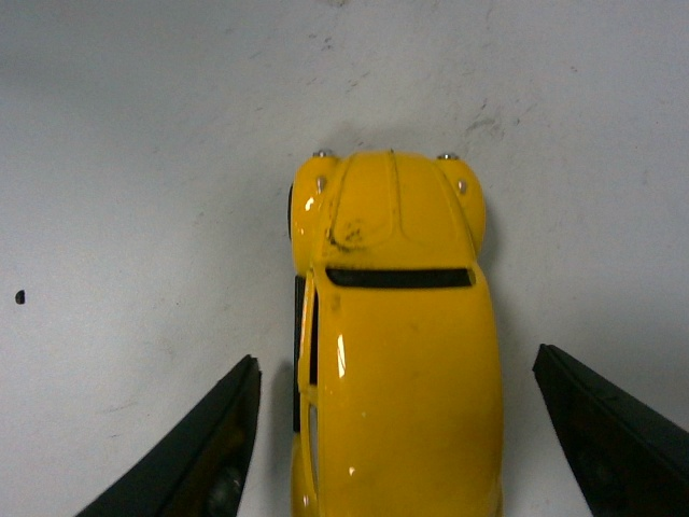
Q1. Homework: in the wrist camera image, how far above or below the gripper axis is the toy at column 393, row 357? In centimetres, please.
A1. 1.2 centimetres up in the wrist view.

